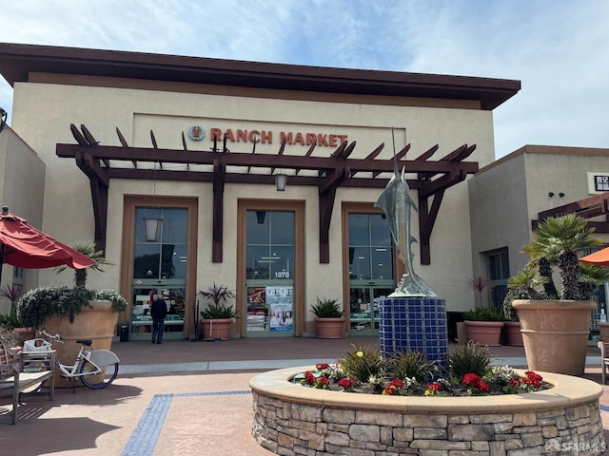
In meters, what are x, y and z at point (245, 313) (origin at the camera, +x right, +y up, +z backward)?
(-2.11, -3.10, -18.47)

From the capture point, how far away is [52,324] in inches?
336

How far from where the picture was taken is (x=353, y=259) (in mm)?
19578

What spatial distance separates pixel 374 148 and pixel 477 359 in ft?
47.2

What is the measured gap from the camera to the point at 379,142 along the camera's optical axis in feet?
65.3

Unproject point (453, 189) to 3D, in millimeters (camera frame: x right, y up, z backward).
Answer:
(5823, 1507, -20031)

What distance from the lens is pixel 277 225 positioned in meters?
19.3

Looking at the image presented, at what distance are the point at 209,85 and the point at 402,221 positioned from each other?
14092mm

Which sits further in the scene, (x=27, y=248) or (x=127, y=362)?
(x=127, y=362)

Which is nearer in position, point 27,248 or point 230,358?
point 27,248

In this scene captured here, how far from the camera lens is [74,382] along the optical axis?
27.1 ft

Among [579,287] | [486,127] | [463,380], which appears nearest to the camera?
[463,380]

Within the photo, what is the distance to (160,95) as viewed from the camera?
1861cm

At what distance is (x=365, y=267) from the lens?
19.6 metres

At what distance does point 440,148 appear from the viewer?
2006 cm

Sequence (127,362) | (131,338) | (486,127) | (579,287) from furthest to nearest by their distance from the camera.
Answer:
(486,127) → (131,338) → (127,362) → (579,287)

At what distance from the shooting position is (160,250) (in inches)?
724

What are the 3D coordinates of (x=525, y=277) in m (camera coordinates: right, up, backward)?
(4.31, -0.97, -9.98)

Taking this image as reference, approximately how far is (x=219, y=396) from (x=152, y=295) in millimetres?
11070

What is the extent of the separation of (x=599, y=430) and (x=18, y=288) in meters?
15.3

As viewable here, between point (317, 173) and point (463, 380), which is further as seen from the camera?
point (317, 173)

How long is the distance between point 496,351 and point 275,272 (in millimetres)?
8357

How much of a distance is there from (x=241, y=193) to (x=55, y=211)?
630 centimetres
